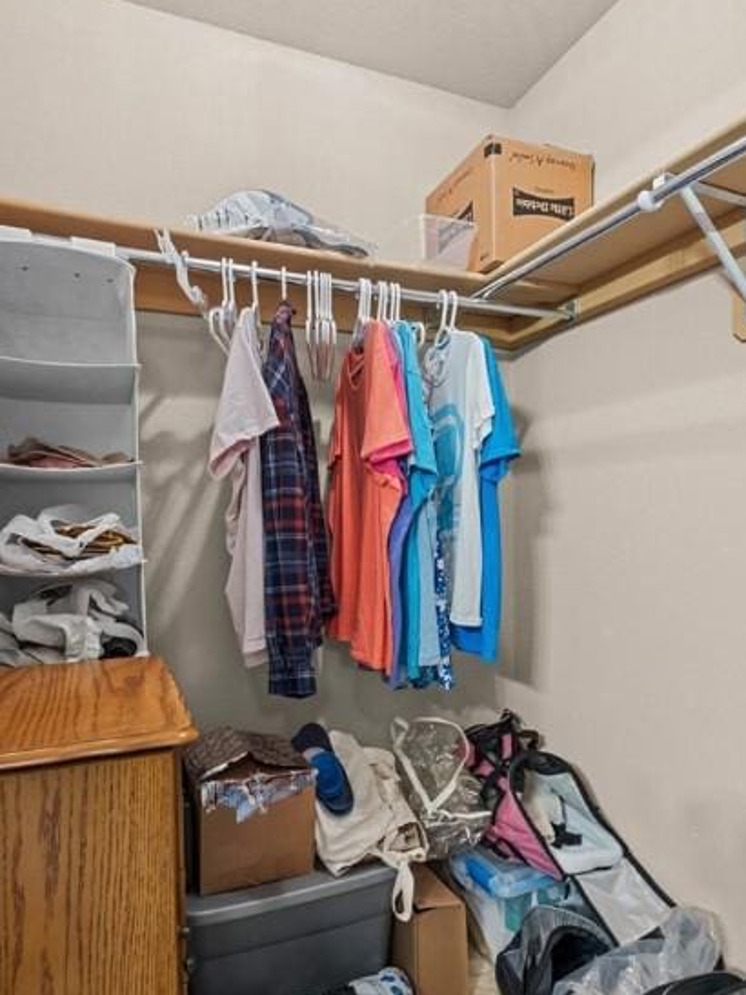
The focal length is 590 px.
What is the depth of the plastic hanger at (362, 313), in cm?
146.9
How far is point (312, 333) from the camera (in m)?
1.442
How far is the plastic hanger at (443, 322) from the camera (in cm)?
155.9
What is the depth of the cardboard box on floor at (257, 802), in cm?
127.8
